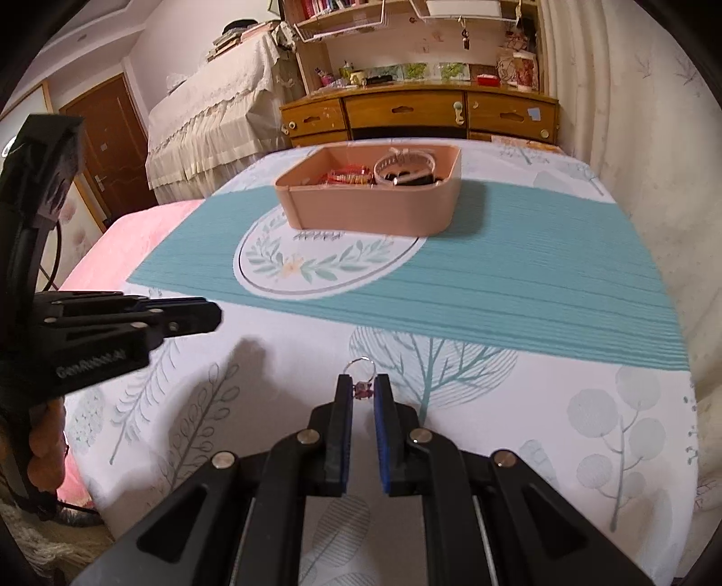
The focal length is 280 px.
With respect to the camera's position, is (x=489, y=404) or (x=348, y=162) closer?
(x=489, y=404)

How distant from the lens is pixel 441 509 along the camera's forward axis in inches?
1.98

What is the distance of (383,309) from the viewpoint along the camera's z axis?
7.10 inches

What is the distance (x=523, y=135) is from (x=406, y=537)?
1122mm

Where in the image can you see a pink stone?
[363,392]

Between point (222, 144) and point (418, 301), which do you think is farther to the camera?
point (222, 144)

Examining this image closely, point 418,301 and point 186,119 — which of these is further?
point 186,119

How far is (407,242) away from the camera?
0.731 feet

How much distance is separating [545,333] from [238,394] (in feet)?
0.644

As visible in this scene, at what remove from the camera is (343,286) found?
0.201 metres

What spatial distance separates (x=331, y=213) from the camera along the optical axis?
0.784ft

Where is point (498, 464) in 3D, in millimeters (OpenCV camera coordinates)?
(39, 45, 63)

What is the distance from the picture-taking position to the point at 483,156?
33.4 cm

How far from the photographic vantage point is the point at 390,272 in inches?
7.98

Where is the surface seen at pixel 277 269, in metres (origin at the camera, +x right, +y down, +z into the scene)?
(-0.074, -0.035, 0.232)

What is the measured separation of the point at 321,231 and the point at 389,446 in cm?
22.3

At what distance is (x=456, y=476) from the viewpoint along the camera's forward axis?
6.0 cm

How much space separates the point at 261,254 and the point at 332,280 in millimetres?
97
